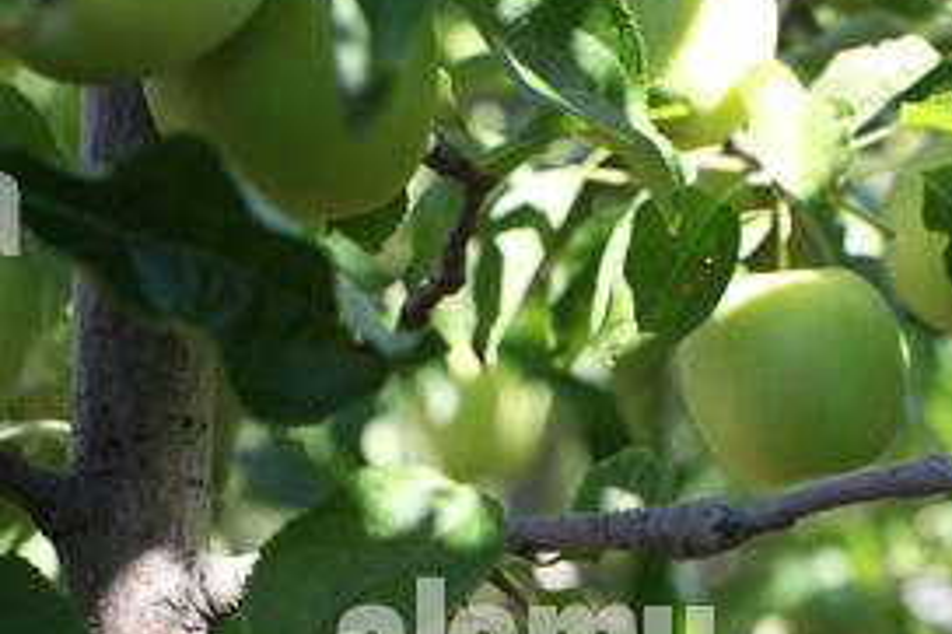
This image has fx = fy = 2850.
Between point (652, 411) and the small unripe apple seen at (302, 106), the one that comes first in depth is the small unripe apple seen at (302, 106).
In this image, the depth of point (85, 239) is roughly 62.8 cm.
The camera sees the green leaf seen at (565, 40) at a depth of 73.1 cm.
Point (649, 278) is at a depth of 82.1 cm.
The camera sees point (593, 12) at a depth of 73.1 cm.
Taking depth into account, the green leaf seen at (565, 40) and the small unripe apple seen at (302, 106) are 9.4 cm apart.
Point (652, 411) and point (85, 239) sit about 45.5 cm from each other.
